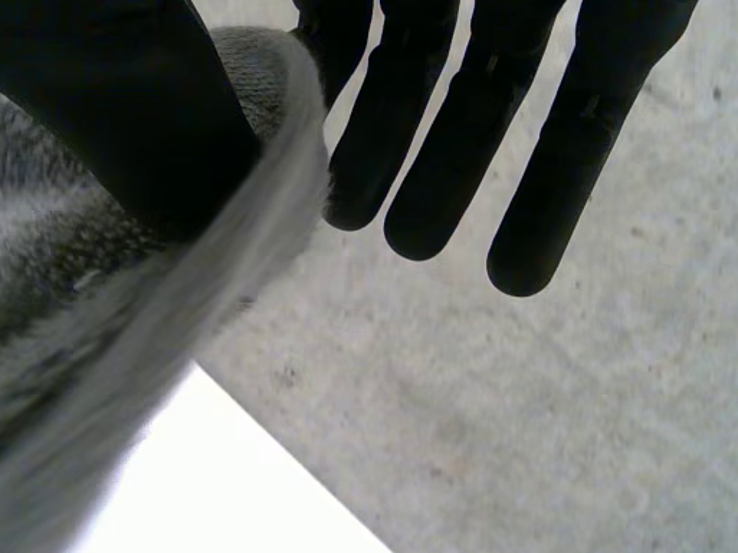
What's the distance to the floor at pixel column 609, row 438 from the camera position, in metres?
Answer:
0.604 metres.
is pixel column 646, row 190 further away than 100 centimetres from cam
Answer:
No.
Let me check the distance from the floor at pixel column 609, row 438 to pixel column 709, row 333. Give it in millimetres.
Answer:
146 millimetres.
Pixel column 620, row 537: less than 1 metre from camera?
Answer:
Yes.
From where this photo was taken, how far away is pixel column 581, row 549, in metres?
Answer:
0.616 metres.
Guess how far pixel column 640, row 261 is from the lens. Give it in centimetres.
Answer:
58.9 centimetres.
